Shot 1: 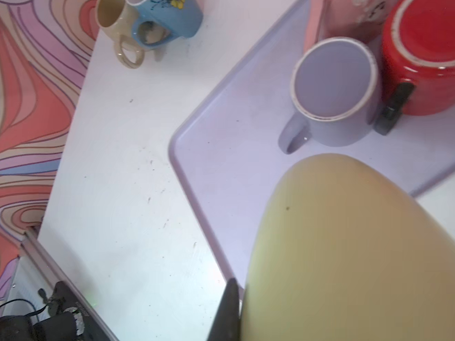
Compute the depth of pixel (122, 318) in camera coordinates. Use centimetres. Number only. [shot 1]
43.8
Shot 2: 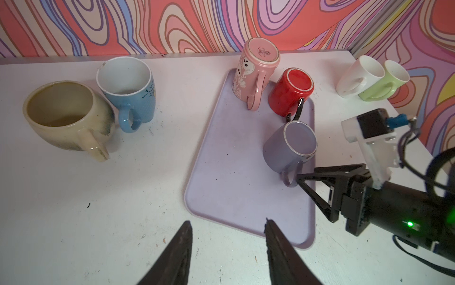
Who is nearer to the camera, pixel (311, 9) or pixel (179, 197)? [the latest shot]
pixel (179, 197)
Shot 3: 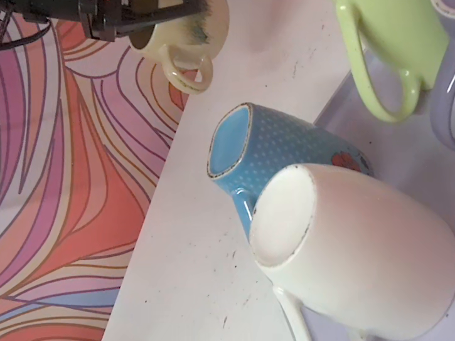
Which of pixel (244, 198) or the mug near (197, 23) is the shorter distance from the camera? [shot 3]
pixel (244, 198)
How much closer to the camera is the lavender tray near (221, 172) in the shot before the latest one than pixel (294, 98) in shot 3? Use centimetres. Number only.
11.1
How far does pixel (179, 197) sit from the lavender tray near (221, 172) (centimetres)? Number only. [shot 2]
9.3
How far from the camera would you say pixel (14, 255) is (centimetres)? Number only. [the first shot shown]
65.8
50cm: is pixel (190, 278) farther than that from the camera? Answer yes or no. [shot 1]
No.
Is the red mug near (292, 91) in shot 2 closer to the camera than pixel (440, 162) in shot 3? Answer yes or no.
No.
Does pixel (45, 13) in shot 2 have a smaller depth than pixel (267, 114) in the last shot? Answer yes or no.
No.
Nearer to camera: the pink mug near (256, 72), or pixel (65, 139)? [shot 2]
pixel (65, 139)
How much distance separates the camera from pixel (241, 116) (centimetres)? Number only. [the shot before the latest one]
40.6
